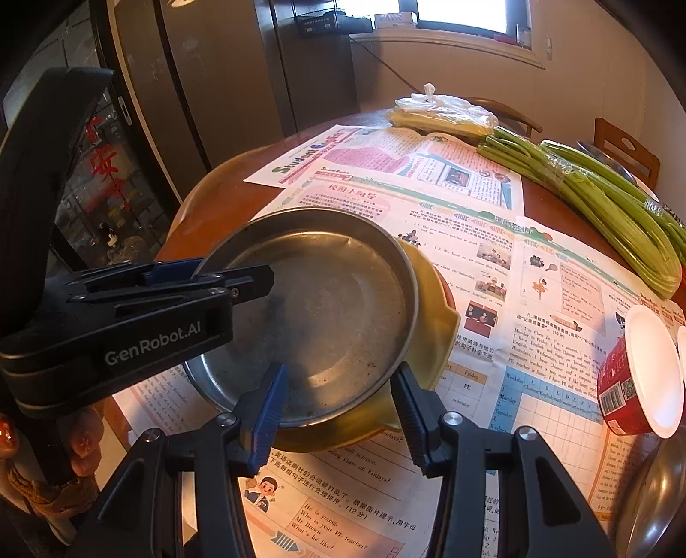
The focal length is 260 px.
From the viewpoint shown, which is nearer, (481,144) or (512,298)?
(512,298)

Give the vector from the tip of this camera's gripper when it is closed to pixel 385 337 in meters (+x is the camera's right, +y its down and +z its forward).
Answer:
(0.022, -0.018, 0.003)

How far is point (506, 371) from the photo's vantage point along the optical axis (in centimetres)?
14.7

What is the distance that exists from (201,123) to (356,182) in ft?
3.12

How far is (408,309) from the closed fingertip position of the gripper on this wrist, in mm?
46

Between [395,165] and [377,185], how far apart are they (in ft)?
0.20

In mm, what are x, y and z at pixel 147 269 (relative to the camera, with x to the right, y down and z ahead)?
(-116, -18, 127)

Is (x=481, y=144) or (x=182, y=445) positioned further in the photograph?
(x=481, y=144)

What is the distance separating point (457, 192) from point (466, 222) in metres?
0.06

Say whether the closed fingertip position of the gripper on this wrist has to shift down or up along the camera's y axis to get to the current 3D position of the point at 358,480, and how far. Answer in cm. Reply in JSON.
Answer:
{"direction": "down", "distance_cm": 6.6}

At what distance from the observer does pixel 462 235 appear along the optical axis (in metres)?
0.23

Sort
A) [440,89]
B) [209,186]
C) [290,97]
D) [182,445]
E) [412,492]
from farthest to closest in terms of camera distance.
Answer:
[440,89], [290,97], [209,186], [412,492], [182,445]

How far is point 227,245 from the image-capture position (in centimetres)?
15.8

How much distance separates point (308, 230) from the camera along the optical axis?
0.17 m

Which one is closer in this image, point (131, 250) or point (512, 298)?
point (512, 298)

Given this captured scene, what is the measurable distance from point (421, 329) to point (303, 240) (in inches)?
3.78

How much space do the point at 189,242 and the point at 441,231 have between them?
0.928 feet

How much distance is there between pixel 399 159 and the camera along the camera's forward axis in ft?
1.08

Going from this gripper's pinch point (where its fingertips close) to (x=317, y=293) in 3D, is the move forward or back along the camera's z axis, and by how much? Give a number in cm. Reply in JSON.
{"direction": "forward", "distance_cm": 2.5}

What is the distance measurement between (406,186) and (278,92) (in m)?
0.67

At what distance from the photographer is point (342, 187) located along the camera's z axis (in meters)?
0.29

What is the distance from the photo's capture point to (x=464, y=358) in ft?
0.52

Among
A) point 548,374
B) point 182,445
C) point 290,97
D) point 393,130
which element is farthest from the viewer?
point 290,97

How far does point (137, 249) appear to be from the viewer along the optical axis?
1.04 metres

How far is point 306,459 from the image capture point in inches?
5.28

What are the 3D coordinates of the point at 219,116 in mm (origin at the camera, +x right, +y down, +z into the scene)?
(-449, -683, 726)

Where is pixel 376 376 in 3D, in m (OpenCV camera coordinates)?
(0.017, 0.036, 0.120)
